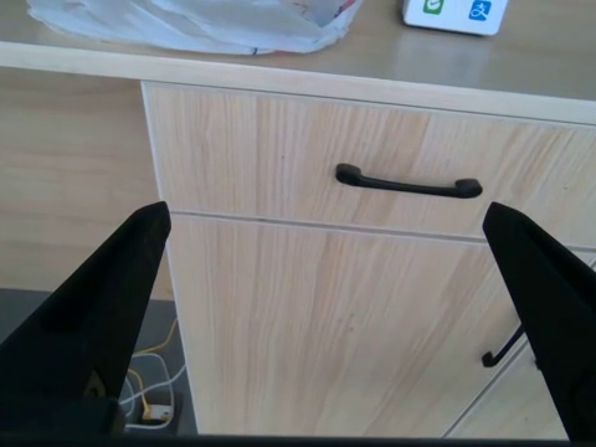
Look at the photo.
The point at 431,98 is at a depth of 31.2 cm.
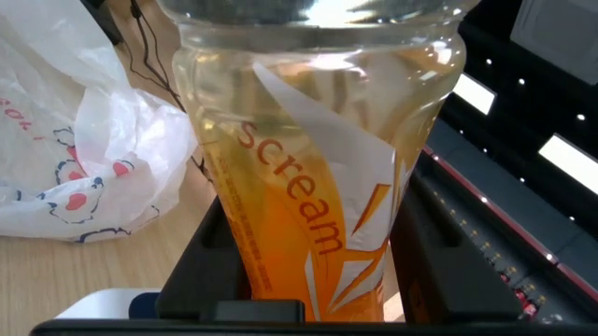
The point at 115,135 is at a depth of 29.2 cm.
